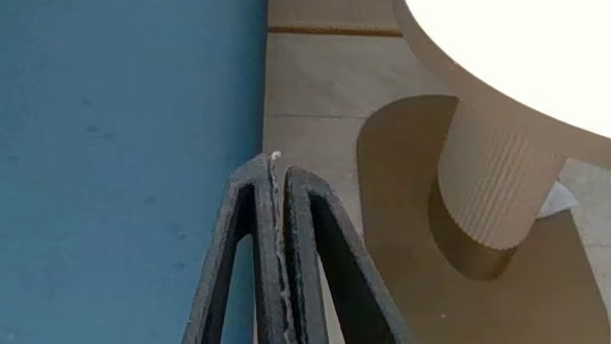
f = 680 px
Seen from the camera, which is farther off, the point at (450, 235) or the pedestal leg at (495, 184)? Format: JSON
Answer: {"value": "point at (450, 235)"}
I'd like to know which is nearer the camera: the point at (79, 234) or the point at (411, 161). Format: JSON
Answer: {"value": "point at (79, 234)"}
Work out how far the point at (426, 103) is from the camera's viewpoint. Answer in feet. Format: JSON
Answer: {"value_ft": 5.3}
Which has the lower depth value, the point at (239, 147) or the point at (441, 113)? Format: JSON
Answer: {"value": "point at (239, 147)"}
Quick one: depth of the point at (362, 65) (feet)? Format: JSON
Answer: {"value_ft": 5.6}
